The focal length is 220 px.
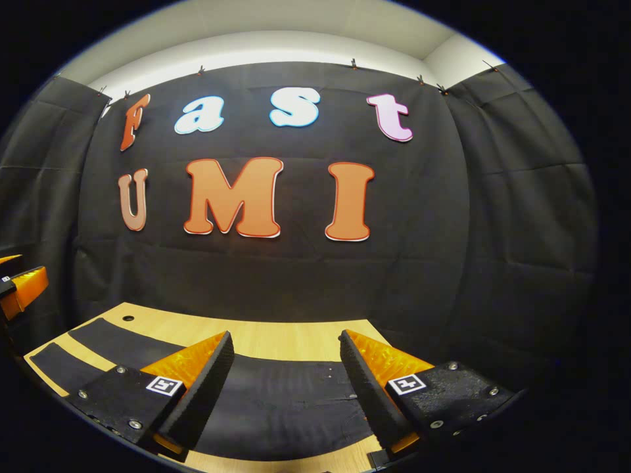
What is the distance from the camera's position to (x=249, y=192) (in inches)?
27.42

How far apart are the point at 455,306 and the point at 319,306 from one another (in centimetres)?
63.8

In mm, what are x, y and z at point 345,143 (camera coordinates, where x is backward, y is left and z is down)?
(-722, -125, -395)

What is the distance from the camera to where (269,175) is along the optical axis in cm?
69.7

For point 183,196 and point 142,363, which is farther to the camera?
point 183,196

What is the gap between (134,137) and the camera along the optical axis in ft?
1.991

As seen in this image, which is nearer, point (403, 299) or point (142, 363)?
point (142, 363)

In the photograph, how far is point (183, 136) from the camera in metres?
0.651

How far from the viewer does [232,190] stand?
2.260ft

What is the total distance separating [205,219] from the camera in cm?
69.3

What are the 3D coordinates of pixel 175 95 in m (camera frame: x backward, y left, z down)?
(-0.613, 0.621, -0.788)

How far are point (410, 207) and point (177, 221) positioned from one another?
3.017 feet

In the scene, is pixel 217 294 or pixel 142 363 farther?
pixel 217 294

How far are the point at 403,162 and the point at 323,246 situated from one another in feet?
1.652

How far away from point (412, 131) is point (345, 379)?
1.041 meters

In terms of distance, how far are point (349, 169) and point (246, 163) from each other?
1.217 ft

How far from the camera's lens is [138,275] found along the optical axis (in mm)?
685

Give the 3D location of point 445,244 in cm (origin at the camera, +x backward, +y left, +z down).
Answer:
(-80.0, -57.4, 3.5)

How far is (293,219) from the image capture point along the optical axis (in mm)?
728

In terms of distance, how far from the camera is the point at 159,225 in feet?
2.215

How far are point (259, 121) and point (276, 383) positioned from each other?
0.967 m
